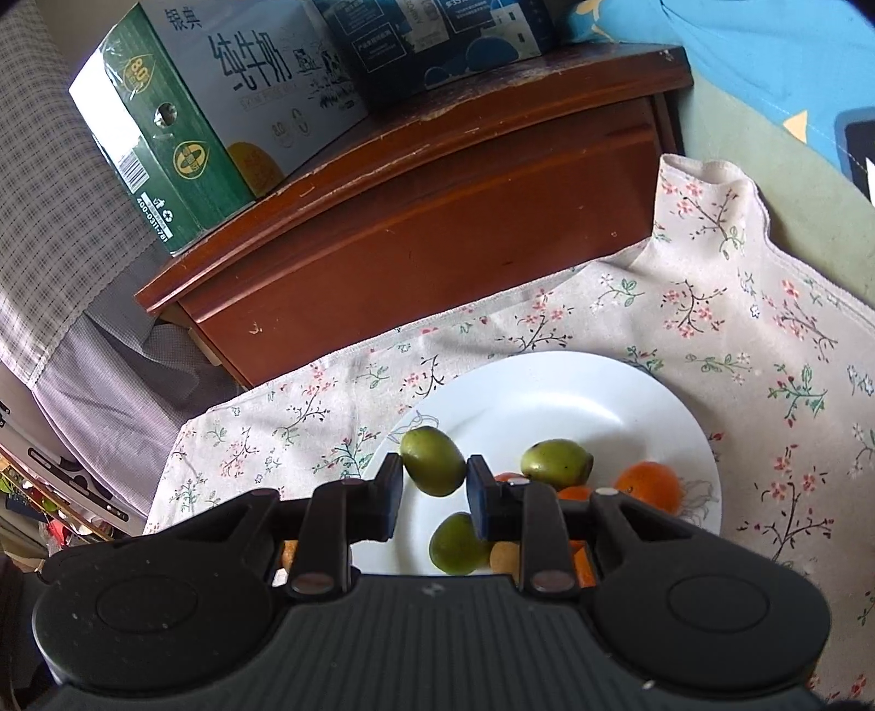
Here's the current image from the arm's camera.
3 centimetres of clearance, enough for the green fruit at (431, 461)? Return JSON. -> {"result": true}
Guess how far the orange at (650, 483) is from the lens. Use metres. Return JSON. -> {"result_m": 0.154}
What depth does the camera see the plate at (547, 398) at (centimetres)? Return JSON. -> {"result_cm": 24.1}
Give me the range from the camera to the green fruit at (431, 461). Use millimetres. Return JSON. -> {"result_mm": 140}
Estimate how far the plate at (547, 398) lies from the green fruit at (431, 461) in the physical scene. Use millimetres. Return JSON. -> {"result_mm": 124}
